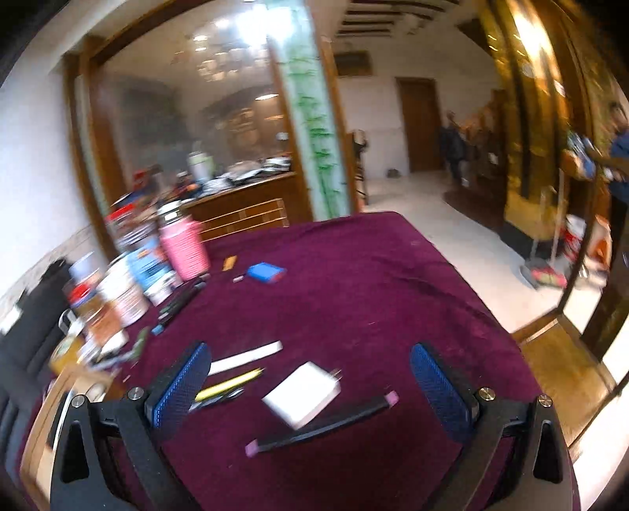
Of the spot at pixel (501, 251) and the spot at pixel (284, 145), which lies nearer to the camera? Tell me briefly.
The spot at pixel (284, 145).

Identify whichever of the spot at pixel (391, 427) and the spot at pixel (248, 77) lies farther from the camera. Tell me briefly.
It's the spot at pixel (248, 77).

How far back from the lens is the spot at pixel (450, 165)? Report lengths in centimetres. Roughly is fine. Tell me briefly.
Depth: 249 centimetres.

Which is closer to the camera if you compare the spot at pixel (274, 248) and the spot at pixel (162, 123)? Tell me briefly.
Looks like the spot at pixel (274, 248).

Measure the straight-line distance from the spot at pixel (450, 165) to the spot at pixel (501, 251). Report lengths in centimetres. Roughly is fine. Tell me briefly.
Approximately 152 centimetres.

